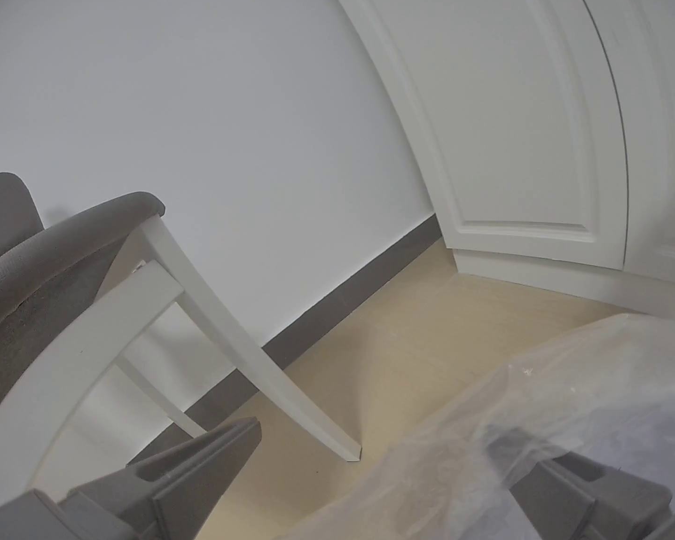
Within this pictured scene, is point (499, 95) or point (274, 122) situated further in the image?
point (274, 122)

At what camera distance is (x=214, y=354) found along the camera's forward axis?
0.550 meters

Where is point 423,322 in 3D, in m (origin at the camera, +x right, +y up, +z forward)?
(0.198, -0.119, 0.526)

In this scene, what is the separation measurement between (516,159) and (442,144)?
15.2 cm

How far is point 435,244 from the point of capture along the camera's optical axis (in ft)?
2.777

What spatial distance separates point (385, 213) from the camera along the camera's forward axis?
738 millimetres

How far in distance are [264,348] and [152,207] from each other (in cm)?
49.8

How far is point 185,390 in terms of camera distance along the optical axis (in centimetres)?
51.7

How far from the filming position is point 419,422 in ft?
1.061

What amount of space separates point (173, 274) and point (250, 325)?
427 millimetres

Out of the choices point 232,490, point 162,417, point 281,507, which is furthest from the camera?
point 162,417

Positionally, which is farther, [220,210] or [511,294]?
[220,210]

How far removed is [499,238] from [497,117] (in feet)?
0.773

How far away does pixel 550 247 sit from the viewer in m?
0.346

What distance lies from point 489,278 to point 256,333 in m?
0.608

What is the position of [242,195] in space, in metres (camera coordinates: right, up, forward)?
(-0.222, 0.176, 0.549)

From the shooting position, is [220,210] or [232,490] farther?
[220,210]

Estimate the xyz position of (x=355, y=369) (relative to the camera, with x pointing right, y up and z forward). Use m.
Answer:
(0.036, -0.219, 0.505)

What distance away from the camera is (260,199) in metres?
0.570

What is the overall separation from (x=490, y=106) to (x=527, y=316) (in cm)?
38.8

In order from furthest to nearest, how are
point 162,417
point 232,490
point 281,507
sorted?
point 162,417
point 232,490
point 281,507

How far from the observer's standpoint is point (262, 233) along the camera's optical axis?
1.906 ft

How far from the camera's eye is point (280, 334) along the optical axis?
0.619 m
